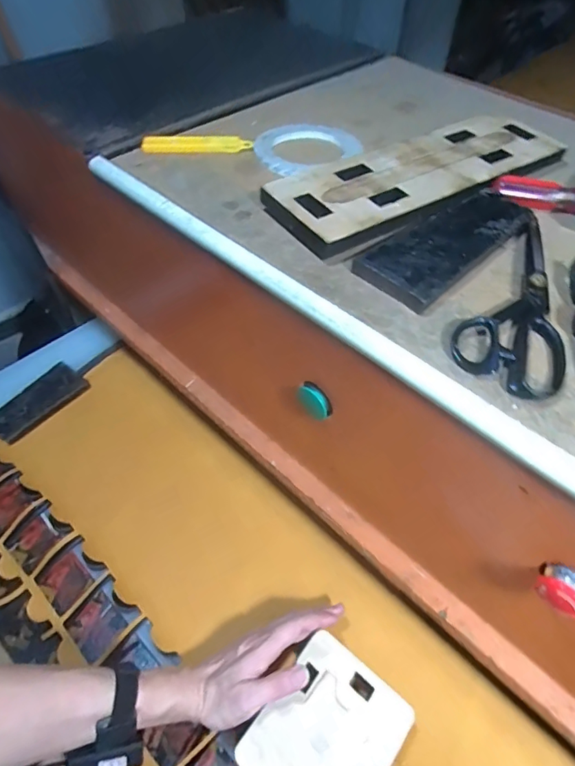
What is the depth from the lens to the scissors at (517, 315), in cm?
40.8
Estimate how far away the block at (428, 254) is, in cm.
45.1
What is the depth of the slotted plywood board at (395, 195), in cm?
51.0
